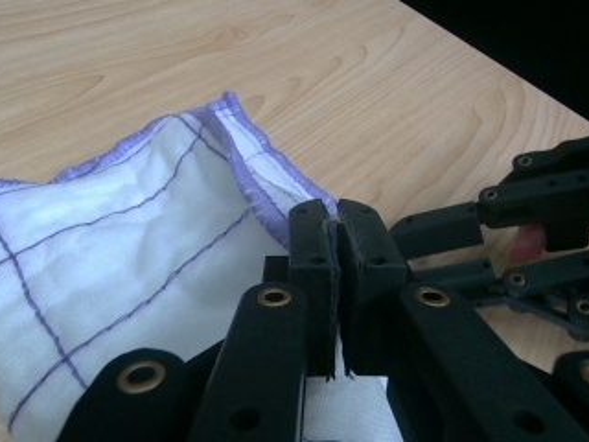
Does the spot at pixel (120, 140) appear deeper in the image than the spot at pixel (247, 326)? Format: JSON
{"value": true}
Does the spot at pixel (532, 216) appear deeper in the image than the spot at pixel (402, 109)? Format: JSON
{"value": false}
Does the spot at pixel (293, 337) appear deeper in the image than the spot at pixel (56, 234)? Format: JSON
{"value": false}
How far off is the spot at pixel (422, 321) from whoever took this picture in metres? Format: JSON
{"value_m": 0.065}
How far is the spot at pixel (120, 140) located from the spot at pixel (247, 326) in metres? Format: JSON
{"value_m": 0.164}
